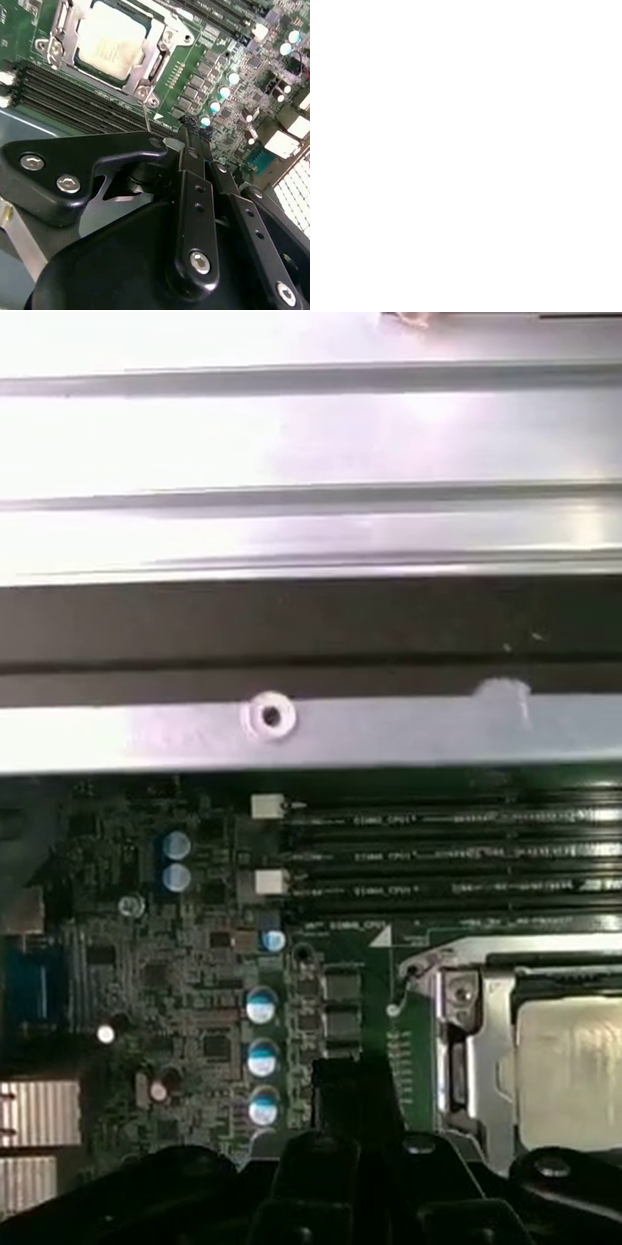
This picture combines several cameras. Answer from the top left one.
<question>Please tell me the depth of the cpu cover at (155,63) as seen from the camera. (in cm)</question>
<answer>19.2 cm</answer>
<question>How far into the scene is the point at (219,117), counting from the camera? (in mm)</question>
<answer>215 mm</answer>
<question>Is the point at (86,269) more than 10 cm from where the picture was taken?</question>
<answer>No</answer>
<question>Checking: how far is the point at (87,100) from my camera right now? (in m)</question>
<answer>0.215 m</answer>
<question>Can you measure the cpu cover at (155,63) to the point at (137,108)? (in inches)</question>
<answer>1.6 in</answer>
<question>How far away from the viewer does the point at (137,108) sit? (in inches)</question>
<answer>8.5 in</answer>
